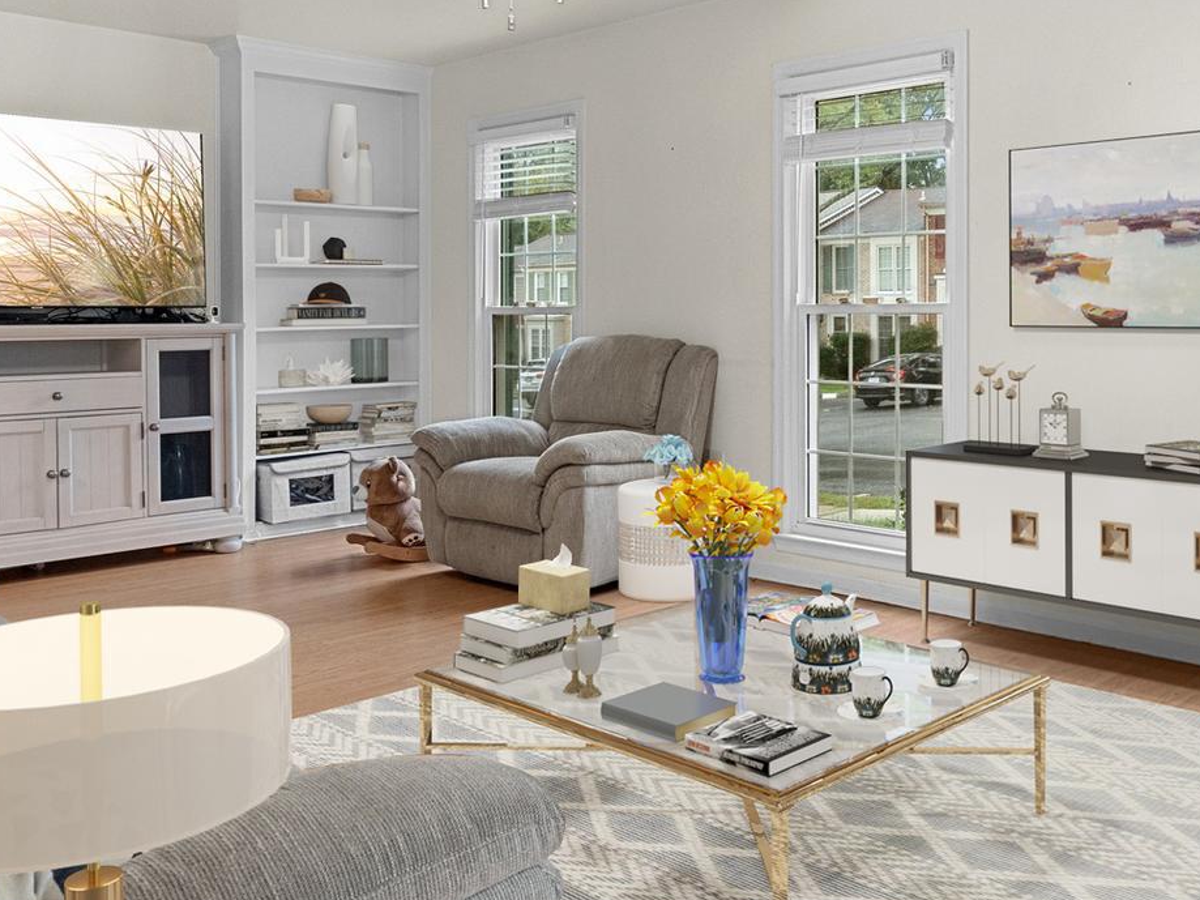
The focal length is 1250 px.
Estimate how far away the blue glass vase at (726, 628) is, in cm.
286.5
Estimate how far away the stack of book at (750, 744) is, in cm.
239.6
